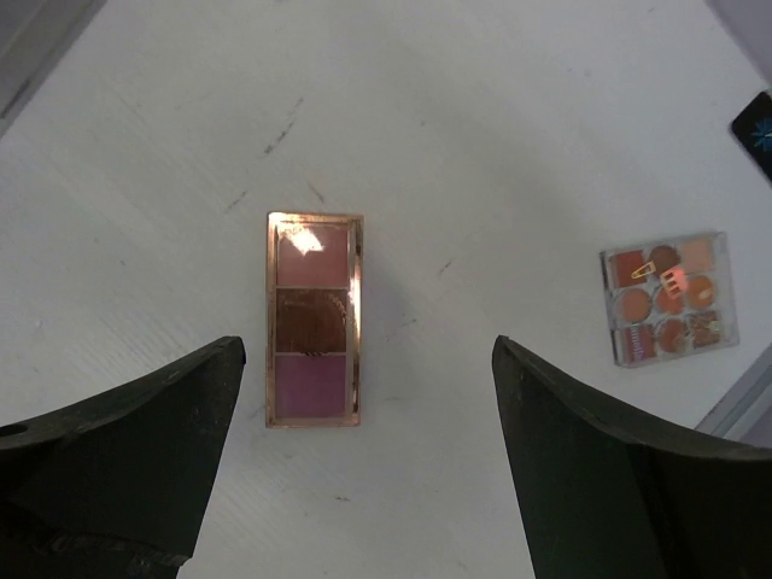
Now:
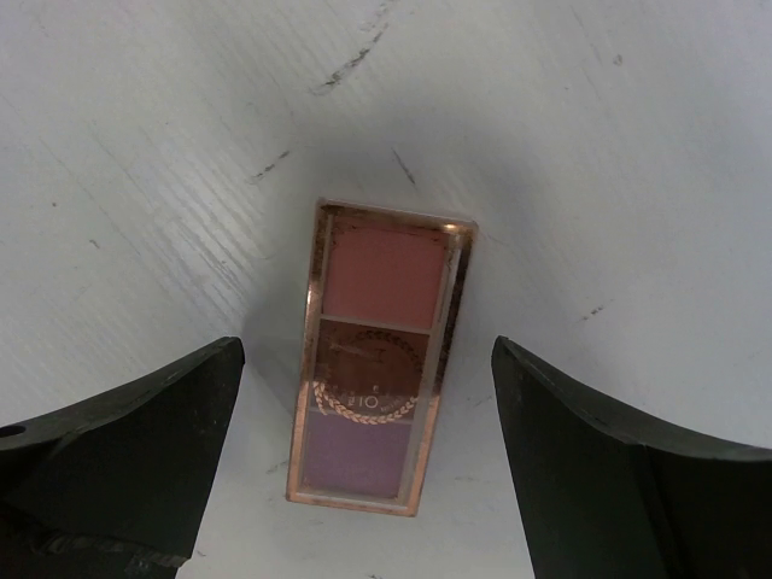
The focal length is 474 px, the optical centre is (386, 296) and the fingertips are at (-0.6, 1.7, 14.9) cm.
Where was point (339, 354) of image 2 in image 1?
[291, 309]
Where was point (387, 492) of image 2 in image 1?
[337, 411]
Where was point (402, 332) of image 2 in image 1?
[329, 290]
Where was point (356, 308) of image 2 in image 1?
[298, 278]
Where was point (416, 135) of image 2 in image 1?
[320, 173]
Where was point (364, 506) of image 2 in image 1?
[322, 424]
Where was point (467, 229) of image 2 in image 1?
[358, 219]
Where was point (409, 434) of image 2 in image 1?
[345, 363]
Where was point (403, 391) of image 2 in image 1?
[336, 330]
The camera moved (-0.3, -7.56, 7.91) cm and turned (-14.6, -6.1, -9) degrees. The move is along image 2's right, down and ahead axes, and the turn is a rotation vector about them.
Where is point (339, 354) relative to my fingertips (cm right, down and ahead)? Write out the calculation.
Same point in image 1: (291, 309)
Lens distortion: small
With the camera's turn undone = (291, 309) rotated by (14.6, 6.1, 9) degrees = (349, 176)
Parallax in y = 176 − 354 = -178 px
Pixels from centre = 176 − 296 = -120 px
Depth = (focal length × move down − pixels from centre × move ahead) ÷ parallax = (474 × (-7.56) − (-120) × 7.91) ÷ (-178) = (-3583.44 − (-949.2)) ÷ (-178) = -2634.24 ÷ (-178) = 14.8 cm
Right of the camera = (x − centre x) × depth ÷ focal length = (339 − 386) × 14.8 ÷ 474 = -1.5 cm
Down from the camera = (y − centre y) × depth ÷ focal length = (354 − 296) × 14.8 ÷ 474 = 1.8 cm
Offset = (right, down, depth) − fingertips = (-1.5, 1.8, 14.8) − (-0.6, 1.7, 14.9) = (-0.9, 0.1, -0.1) cm
Between the fingers? yes
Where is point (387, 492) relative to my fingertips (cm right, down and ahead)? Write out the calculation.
Same point in image 1: (337, 411)
Lens distortion: small
With the camera's turn undone = (337, 411) rotated by (14.6, 6.1, 9) degrees = (381, 283)
Parallax in y = 283 − 492 = -209 px
Pixels from centre = 283 − 296 = -13 px
Depth = (focal length × move down − pixels from centre × move ahead) ÷ parallax = (474 × (-7.56) − (-13) × 7.91) ÷ (-209) = (-3583.44 − (-102.83)) ÷ (-209) = -3480.61 ÷ (-209) = 16.7 cm
Right of the camera = (x − centre x) × depth ÷ focal length = (387 − 386) × 16.7 ÷ 474 = 0.0 cm
Down from the camera = (y − centre y) × depth ÷ focal length = (492 − 296) × 16.7 ÷ 474 = 6.9 cm
Offset = (right, down, depth) − fingertips = (0.0, 6.9, 16.7) − (-0.6, 1.7, 14.9) = (0.6, 5.2, 1.8) cm
Between the fingers? no
